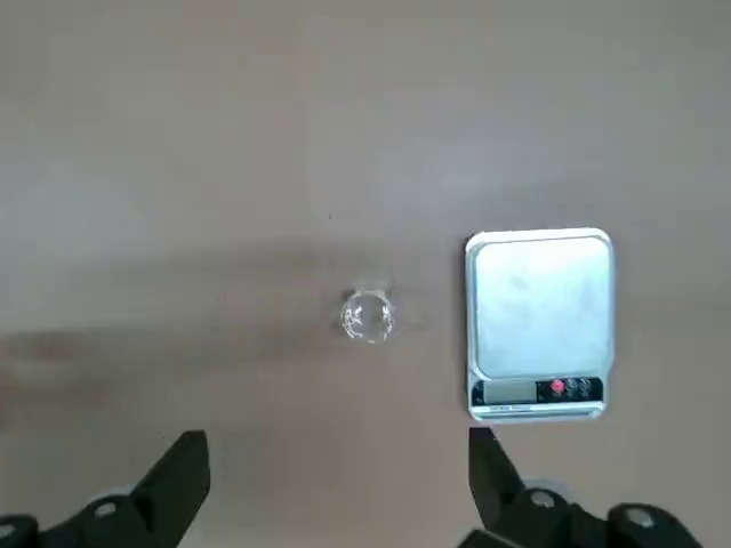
Is the white electronic scale @ (x=539, y=323) still farther away than 20 cm along the line the tool tip is pointing?
Answer:
Yes
Would a move to the left bring the gripper in line with the white electronic scale @ (x=539, y=323)?
Answer:
No
Where along the depth axis is the measuring cup @ (x=368, y=316), counting from the camera (cm)?
Answer:
47.9
side-to-side offset of the measuring cup @ (x=368, y=316) from fingertips
(Unit: cm)
Answer:
right: 0.9
